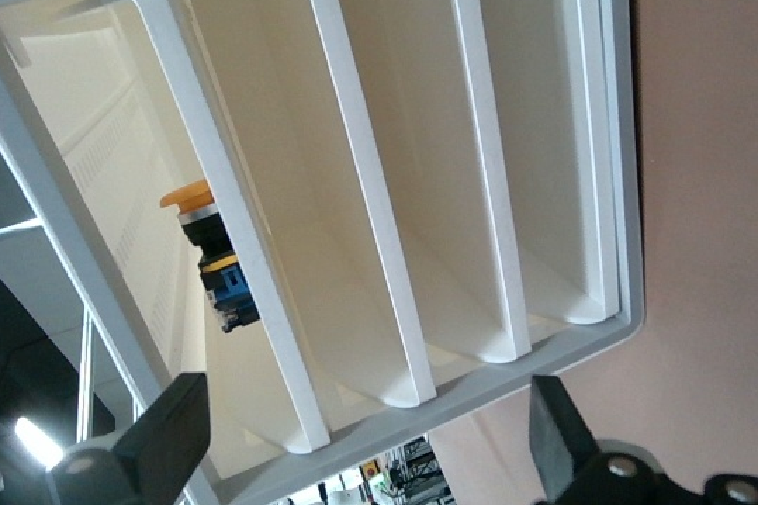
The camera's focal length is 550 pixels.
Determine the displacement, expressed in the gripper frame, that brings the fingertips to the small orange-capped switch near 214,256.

Estimate: 0.086m left, 0.023m up and 0.113m forward.

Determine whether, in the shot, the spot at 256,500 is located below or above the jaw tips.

The spot at 256,500 appears below the jaw tips in the shot.

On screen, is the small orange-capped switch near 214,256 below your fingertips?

No.

